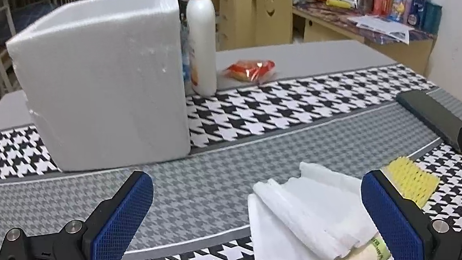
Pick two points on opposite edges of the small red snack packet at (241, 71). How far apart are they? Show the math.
Actual size ≈ 8.5 cm
Edge pixels: (224, 71), (273, 72)
Size in the image = √((273 - 224)² + (72 - 71)²) = 49 px
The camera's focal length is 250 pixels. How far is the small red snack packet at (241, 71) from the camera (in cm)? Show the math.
Distance = focal length · actual size / size in the image = 250 · 8.5 / 49 = 43.4 cm
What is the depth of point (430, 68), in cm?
103.7
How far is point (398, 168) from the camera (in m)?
0.240
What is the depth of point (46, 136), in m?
0.192
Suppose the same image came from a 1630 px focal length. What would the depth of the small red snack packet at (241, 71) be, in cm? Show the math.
Distance = focal length · actual size / size in the image = 1630 · 8.5 / 49 = 282.8 cm
